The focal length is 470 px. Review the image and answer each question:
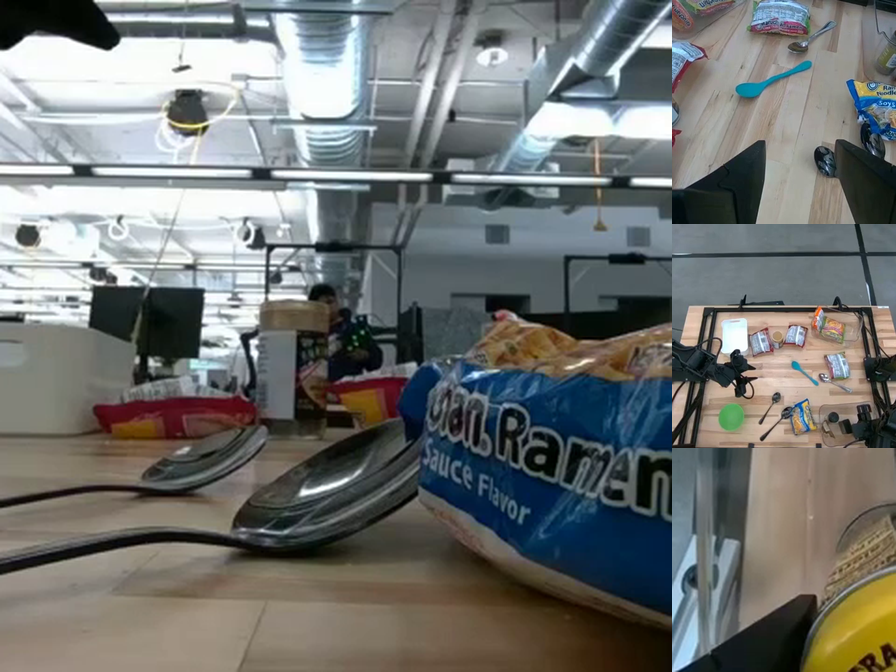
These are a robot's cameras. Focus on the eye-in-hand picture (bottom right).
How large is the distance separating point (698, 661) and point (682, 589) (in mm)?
120

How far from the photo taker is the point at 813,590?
0.656 feet

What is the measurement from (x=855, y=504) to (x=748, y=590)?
0.059m

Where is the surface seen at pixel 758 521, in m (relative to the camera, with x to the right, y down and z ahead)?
(-0.009, -0.016, 0.199)

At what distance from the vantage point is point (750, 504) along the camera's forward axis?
7.81 inches

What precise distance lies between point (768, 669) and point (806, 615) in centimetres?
2.2

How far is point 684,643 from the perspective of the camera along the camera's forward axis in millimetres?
184

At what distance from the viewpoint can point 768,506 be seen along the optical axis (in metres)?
0.196

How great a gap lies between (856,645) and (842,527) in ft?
0.405

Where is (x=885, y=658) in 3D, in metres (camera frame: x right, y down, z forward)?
(0.015, 0.015, 0.069)

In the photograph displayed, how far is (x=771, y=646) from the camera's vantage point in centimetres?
8.0

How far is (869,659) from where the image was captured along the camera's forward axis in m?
0.070

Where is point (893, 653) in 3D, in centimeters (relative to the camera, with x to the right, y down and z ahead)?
(1.7, 1.4, 6.9)

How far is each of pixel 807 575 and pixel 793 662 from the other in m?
0.113

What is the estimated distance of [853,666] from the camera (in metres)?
0.071

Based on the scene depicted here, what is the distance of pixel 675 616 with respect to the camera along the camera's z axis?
0.189 m

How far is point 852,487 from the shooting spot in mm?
186
